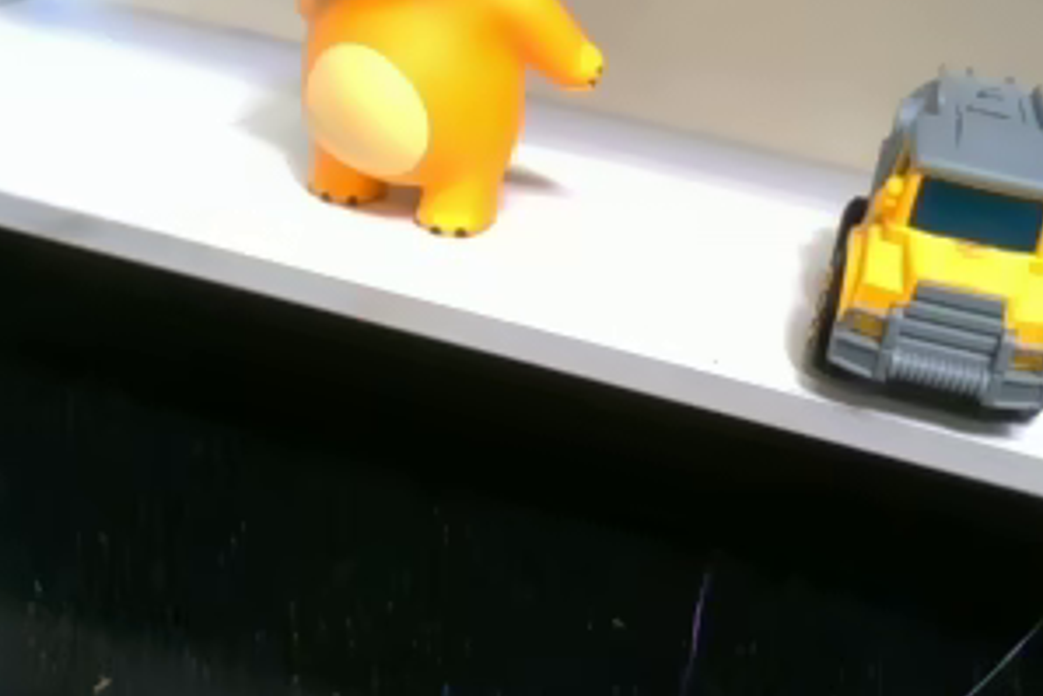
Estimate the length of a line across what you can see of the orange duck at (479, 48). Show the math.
True size ≈ 8.1 cm
Edge pixels: (302, 61), (589, 40)
Size in pixels = √((589 − 302)² + (61 − 40)²) = 288 px
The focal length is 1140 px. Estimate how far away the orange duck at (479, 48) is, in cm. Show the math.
Depth = focal length × true size / size in pixels = 1140 × 8.1 / 288 = 32.1 cm
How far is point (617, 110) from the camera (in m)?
0.471
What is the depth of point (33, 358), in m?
0.427
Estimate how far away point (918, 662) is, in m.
0.359
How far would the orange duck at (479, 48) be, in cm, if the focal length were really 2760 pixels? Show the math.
Depth = focal length × true size / size in pixels = 2760 × 8.1 / 288 = 77.6 cm
